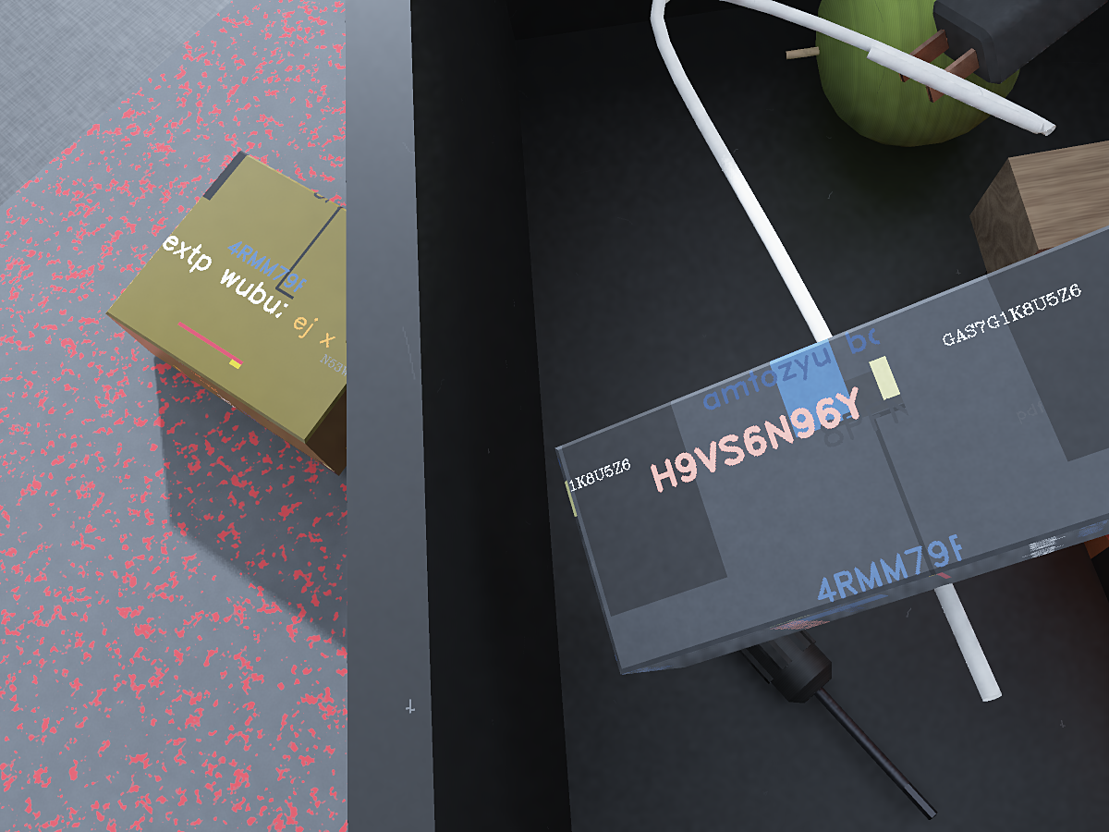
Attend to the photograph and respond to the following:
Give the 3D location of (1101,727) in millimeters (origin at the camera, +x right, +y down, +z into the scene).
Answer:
(149, 85, 298)

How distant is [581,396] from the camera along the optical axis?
35.1 centimetres

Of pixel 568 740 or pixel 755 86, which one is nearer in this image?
pixel 568 740

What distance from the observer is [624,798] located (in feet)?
1.008

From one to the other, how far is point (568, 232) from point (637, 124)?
0.048 m

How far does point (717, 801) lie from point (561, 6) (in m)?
0.271

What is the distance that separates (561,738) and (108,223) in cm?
25.1

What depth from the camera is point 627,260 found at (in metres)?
0.366

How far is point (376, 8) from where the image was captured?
0.667 ft

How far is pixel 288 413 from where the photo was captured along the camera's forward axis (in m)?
0.328

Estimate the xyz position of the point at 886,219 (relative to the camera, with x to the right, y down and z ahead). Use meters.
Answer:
(0.109, -0.065, 0.359)

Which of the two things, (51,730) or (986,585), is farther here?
(51,730)

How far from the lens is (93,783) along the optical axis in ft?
1.086

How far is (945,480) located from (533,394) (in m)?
0.178

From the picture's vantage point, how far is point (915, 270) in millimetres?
352

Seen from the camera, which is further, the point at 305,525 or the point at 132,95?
the point at 132,95

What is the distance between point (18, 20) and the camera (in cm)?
141.8

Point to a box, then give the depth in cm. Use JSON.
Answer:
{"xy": [254, 305], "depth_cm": 34.3}
